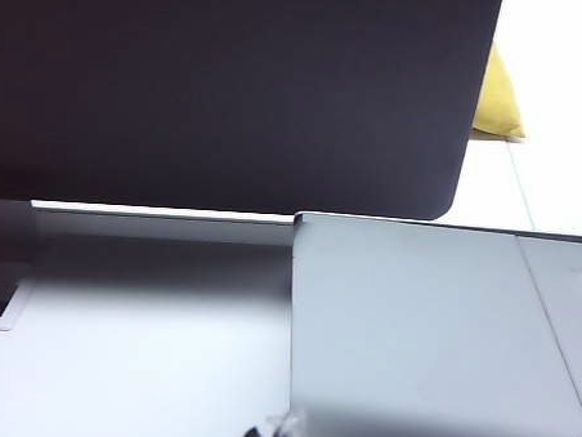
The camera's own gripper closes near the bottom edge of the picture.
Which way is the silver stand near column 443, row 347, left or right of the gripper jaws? Right
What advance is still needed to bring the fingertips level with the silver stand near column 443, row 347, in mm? Roughly 192mm
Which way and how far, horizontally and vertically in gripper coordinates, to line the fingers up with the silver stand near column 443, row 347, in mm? 78mm to the right and 174mm down
